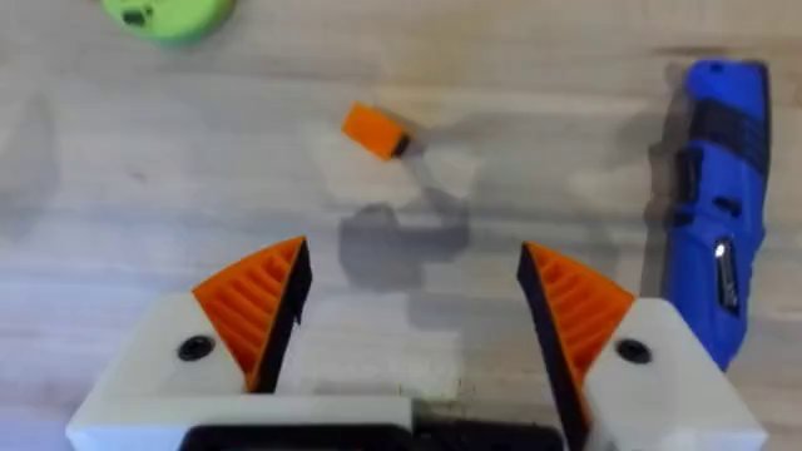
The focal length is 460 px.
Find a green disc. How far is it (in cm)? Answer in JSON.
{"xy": [168, 20], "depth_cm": 29.4}
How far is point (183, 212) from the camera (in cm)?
33.4
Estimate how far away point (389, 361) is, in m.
0.345
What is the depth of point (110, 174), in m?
0.333
